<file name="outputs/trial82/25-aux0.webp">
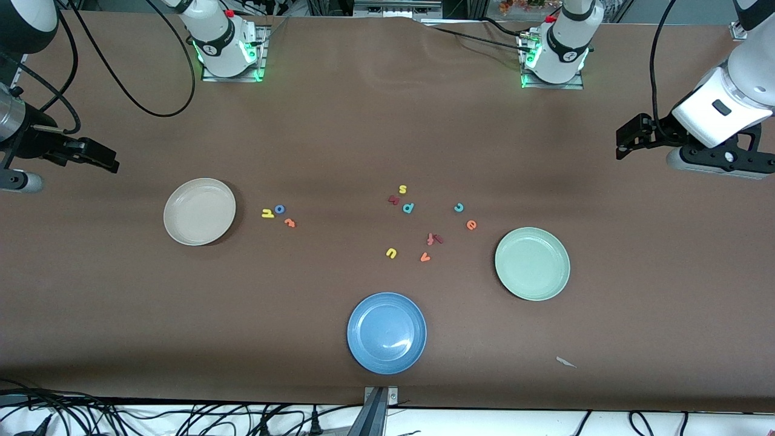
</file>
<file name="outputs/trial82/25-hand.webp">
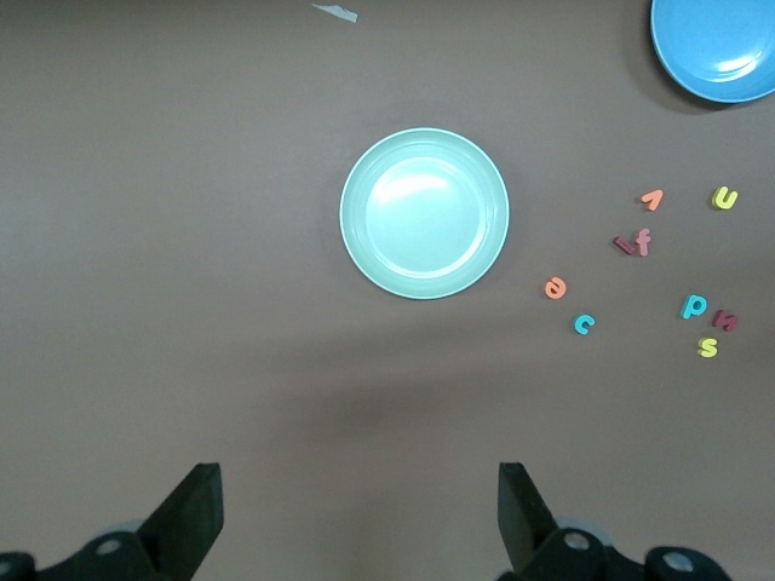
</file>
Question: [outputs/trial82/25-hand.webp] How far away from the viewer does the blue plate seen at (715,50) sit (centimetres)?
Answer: Approximately 54.6cm

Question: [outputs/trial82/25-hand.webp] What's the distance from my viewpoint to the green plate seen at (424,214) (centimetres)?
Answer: Approximately 56.4cm

